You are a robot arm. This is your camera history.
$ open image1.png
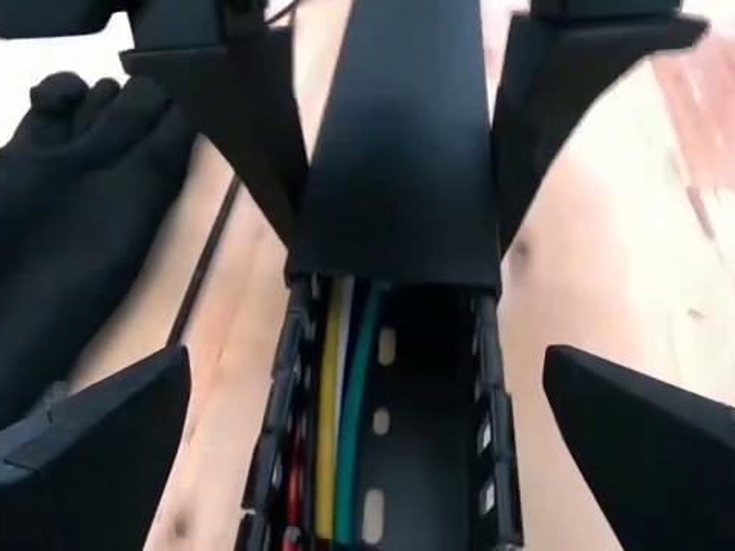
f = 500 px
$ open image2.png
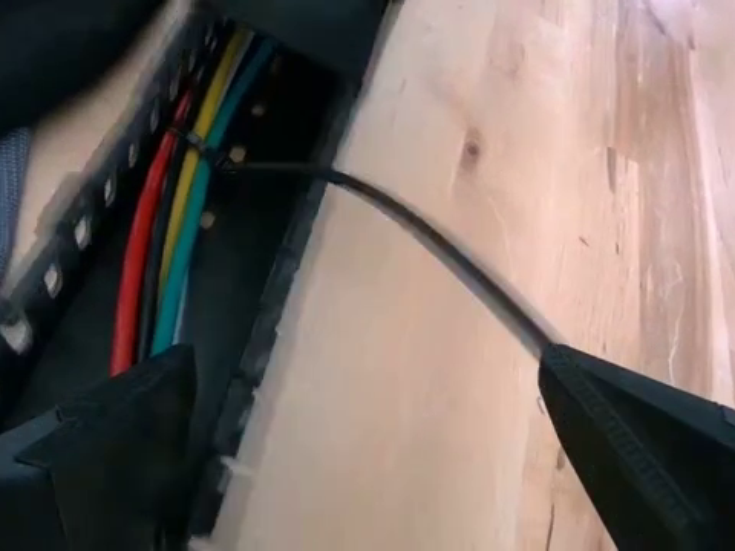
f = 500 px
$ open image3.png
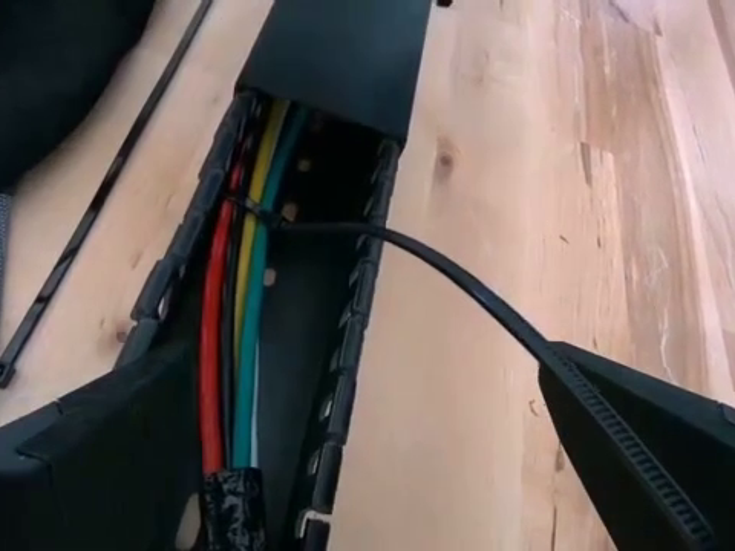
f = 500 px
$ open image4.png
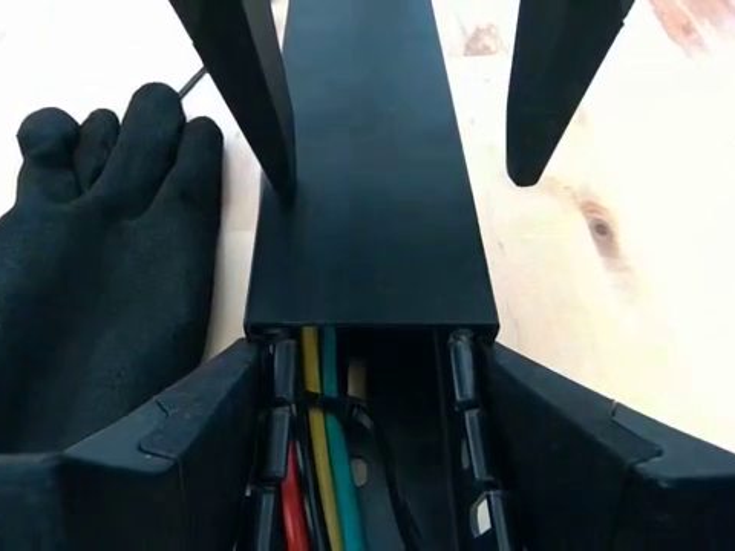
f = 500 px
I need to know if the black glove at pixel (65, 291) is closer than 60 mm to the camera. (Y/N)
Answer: N
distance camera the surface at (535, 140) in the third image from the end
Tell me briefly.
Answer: Around 222 mm.
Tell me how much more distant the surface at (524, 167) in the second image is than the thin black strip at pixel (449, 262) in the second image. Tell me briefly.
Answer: 33 mm farther.
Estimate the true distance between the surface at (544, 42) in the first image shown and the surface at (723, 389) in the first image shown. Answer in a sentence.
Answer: The distance is about 119 mm.
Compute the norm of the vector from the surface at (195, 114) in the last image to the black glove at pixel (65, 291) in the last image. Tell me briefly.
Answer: About 103 mm.
